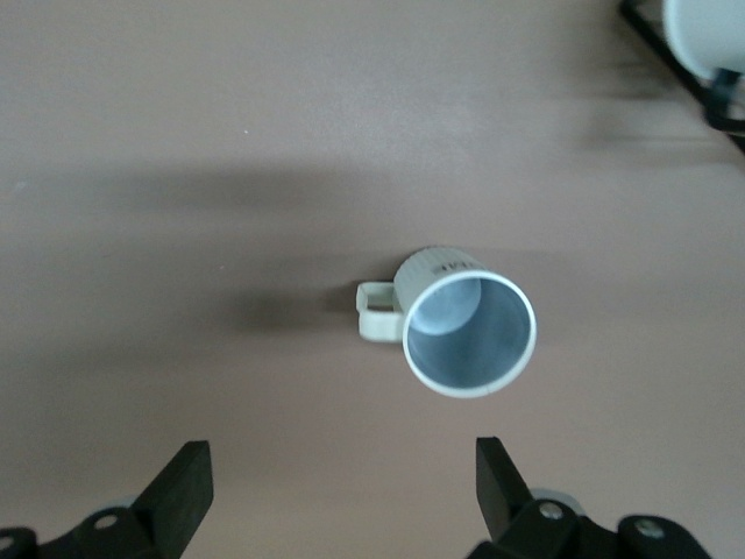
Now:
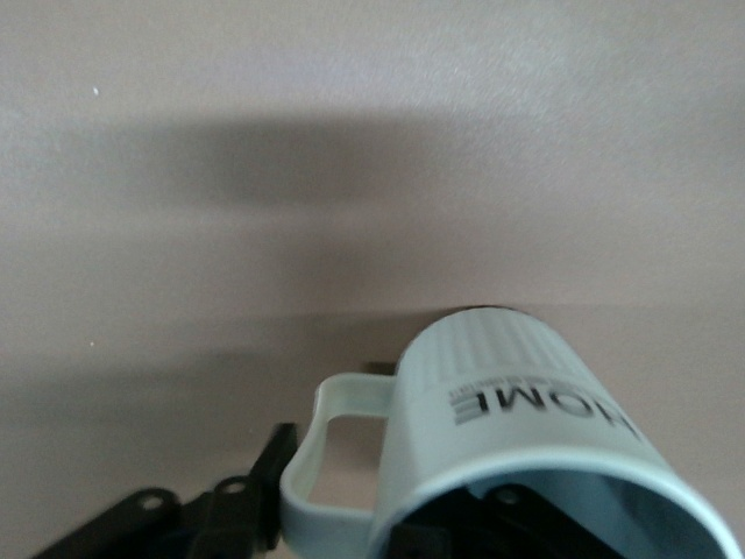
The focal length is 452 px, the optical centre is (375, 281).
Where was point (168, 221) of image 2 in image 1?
[273, 200]
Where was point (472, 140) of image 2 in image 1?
[430, 164]
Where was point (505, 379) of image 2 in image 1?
[451, 261]
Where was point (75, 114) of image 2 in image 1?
[231, 143]
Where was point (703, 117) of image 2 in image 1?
[533, 157]
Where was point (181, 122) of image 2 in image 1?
[287, 149]
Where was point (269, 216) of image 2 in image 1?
[328, 198]
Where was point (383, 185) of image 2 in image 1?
[387, 184]
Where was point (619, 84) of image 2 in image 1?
[496, 141]
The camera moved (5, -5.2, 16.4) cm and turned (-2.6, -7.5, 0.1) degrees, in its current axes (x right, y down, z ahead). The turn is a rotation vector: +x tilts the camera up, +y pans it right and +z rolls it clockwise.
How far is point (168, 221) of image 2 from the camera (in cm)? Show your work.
Match in image 1: (273, 200)
Lens distortion: small
Without the rotation = (273, 200) rotated by (2.6, 7.5, -0.1) degrees = (333, 181)
Parallax in x = 333 - 168 = 165 px
Pixels from centre = 333 - 375 = -42 px
Depth = (focal length · move right - pixels from centre · move ahead) / parallax = (452 · 5 - (-42) · 16.4) / 165 = (2260 - (-688.8)) / 165 = 2948.8 / 165 = 17.9 cm
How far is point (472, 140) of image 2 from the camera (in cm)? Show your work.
Match in image 1: (430, 164)
Lens distortion: small
Without the rotation = (430, 164) rotated by (2.6, 7.5, -0.1) degrees = (492, 138)
Parallax in x = 492 - 472 = 20 px
Pixels from centre = 492 - 375 = 117 px
Depth = (focal length · move right - pixels from centre · move ahead) / parallax = (452 · 5 - 117 · 16.4) / 20 = (2260 - 1918.8) / 20 = 341.2 / 20 = 17.1 cm
